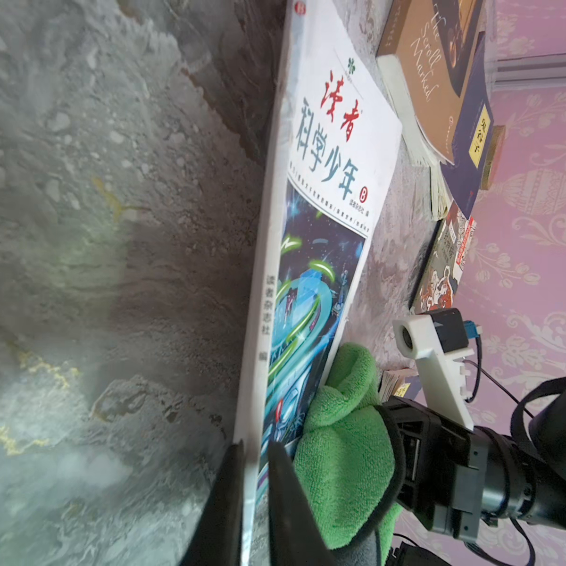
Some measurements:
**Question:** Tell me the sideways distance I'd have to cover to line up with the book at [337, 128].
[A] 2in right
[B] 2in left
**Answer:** A

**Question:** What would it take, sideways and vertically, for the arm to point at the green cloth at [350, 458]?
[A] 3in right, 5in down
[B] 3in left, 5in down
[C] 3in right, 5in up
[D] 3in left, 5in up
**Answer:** A

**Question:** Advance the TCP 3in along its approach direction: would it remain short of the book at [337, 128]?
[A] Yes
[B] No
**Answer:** A

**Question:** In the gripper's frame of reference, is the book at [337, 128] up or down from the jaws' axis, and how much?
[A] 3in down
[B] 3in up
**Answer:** B

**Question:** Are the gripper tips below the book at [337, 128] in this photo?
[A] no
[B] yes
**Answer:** B

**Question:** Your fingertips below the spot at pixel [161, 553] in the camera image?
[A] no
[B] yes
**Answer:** A

